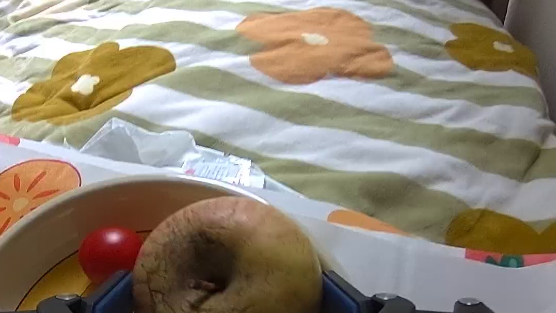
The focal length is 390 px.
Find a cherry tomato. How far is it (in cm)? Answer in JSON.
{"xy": [108, 251], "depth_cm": 17.8}
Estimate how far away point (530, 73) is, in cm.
55.8
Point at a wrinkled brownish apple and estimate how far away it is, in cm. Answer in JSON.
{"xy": [228, 277], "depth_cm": 11.2}
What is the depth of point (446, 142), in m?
0.481
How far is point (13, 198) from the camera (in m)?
0.240
